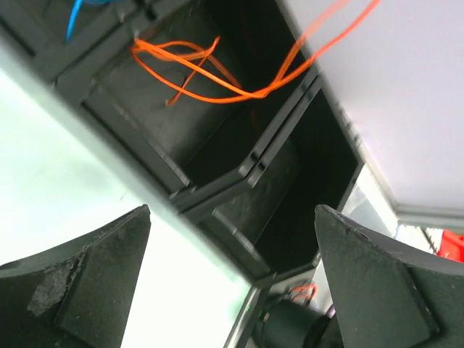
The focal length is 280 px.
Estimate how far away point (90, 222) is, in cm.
20.9
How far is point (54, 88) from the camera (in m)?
0.171
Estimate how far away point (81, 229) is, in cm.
20.5
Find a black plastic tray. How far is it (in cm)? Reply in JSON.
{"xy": [308, 168], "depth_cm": 35.6}
